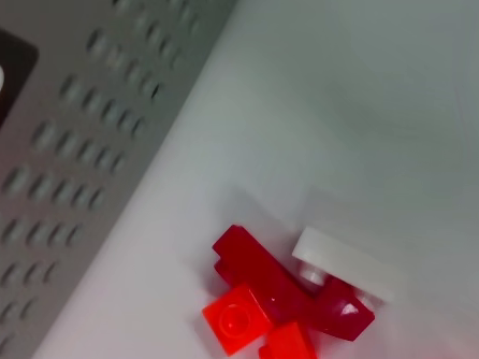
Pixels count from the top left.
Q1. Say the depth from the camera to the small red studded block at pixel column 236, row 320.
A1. 184 millimetres

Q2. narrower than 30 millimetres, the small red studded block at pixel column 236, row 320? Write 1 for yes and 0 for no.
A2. 1

